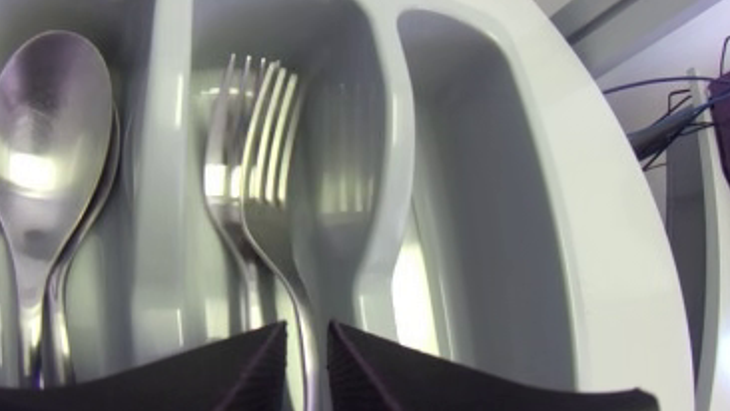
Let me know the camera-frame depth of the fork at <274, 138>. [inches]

It's roughly 6.0 inches from the lens.

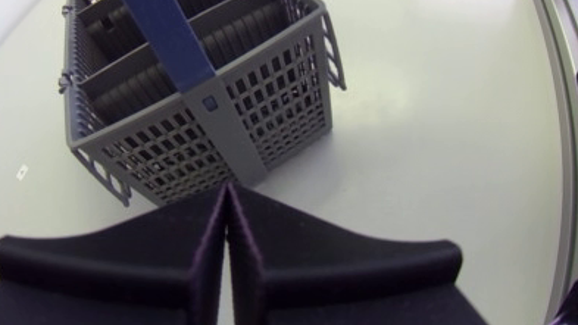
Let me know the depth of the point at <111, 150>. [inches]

It's roughly 5.8 inches from the lens.

